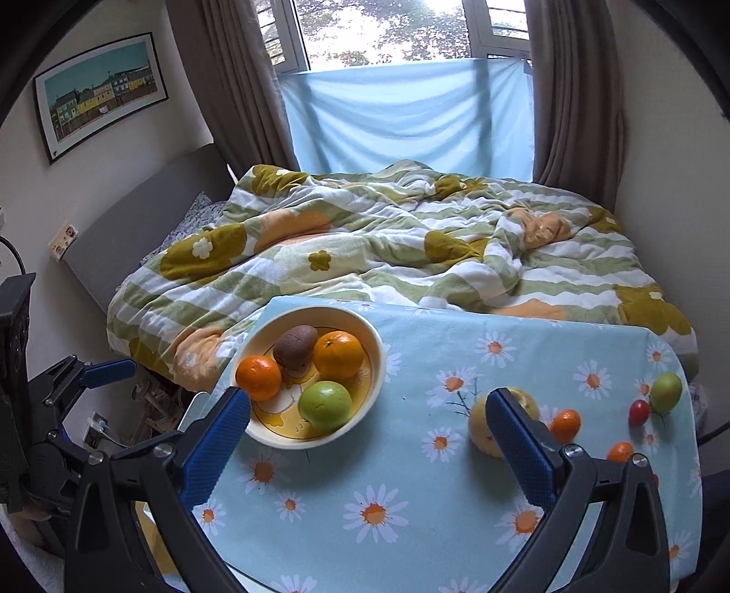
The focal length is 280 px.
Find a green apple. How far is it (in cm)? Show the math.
Pixel: (325, 402)
Edge pixels: (299, 399), (350, 410)
Apparent size = sqrt((350 - 299)**2 + (410 - 399)**2) = 52 px
Real size ~ 5.2 cm
Distance = focal length * real size / apparent size = 280 * 5.2 / 52 = 28.0 cm
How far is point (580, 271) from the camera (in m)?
0.625
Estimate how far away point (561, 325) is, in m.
0.329
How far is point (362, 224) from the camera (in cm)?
90.0
